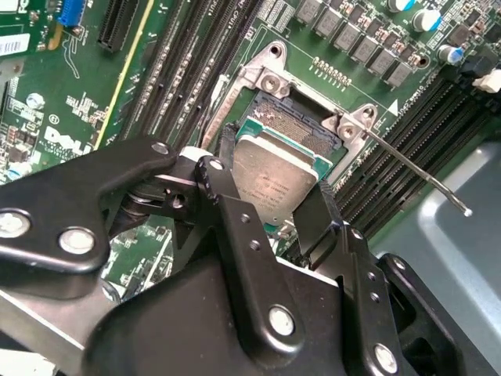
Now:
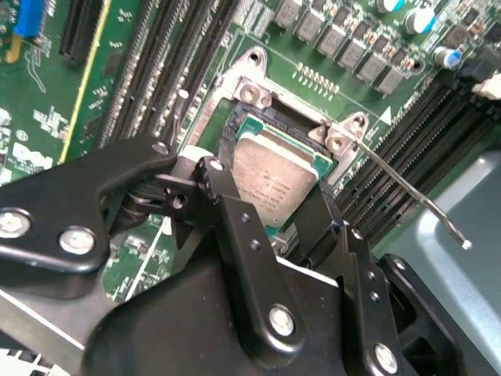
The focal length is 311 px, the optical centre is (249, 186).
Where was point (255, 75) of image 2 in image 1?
[275, 67]
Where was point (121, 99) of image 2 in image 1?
[150, 87]
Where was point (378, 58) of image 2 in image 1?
[388, 53]
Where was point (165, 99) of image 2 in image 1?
[191, 87]
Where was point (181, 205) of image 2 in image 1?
on the gripper
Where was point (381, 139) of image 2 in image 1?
[388, 129]
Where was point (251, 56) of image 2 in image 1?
[272, 49]
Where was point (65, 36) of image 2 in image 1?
[104, 26]
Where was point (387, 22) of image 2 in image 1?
[397, 21]
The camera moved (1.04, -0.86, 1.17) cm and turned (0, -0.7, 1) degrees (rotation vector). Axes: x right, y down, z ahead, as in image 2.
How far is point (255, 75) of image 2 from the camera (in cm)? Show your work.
In image 1: (275, 67)
Lens distortion: small
Without the rotation = (275, 67) rotated by (0, 0.7, -1) degrees = (277, 66)
Disparity in x = 277 - 255 = 22 px
Pixels from centre = 277 - 249 = 28 px
Depth = (focal length * move right - pixels from centre * move ahead) / disparity = (311 * 1.04 - 28 * 1.17) / 22 = (323.44 - 32.76) / 22 = 290.68 / 22 = 13.2 cm
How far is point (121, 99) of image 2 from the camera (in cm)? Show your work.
In image 1: (150, 87)
Lens distortion: small
Without the rotation = (150, 87) rotated by (0, 0.7, -1) degrees = (152, 89)
Disparity in x = 152 - 121 = 31 px
Pixels from centre = 152 - 249 = -97 px
Depth = (focal length * move right - pixels from centre * move ahead) / disparity = (311 * 1.04 - (-97) * 1.17) / 31 = (323.44 - (-113.49)) / 31 = 436.93 / 31 = 14.1 cm
